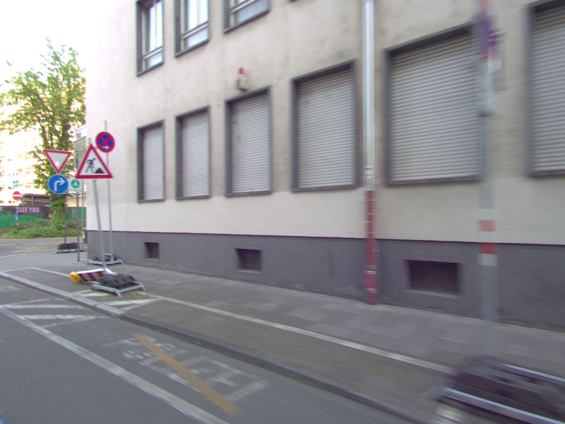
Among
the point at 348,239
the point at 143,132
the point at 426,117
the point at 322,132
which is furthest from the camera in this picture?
the point at 143,132

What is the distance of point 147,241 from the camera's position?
996cm

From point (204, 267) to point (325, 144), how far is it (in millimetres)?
3867

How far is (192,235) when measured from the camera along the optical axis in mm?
8701

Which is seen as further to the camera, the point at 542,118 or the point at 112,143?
the point at 112,143

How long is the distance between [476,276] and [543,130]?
1.91 metres

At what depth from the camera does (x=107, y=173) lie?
305 inches

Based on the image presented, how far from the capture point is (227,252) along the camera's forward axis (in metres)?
7.97

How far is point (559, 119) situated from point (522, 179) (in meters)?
0.77

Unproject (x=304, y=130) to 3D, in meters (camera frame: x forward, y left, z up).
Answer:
(6.84, -0.41, 1.45)

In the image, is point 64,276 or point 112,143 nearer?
point 64,276

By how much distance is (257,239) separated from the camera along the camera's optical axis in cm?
744

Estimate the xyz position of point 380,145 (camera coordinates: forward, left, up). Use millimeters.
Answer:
(5797, -1508, 998)

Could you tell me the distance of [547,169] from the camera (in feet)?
14.2

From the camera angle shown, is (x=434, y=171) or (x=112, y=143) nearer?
(x=434, y=171)

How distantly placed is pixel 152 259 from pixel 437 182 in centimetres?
760

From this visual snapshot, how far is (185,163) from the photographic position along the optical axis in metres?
9.13

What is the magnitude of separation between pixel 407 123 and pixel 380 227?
1569mm

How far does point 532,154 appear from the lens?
4.59m

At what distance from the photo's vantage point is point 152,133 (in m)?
10.1

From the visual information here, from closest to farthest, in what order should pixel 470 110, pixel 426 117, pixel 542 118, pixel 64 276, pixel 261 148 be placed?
pixel 542 118 < pixel 470 110 < pixel 426 117 < pixel 261 148 < pixel 64 276

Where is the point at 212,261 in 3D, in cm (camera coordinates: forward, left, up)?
(827, 156, -107)

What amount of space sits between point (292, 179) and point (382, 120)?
74.9 inches
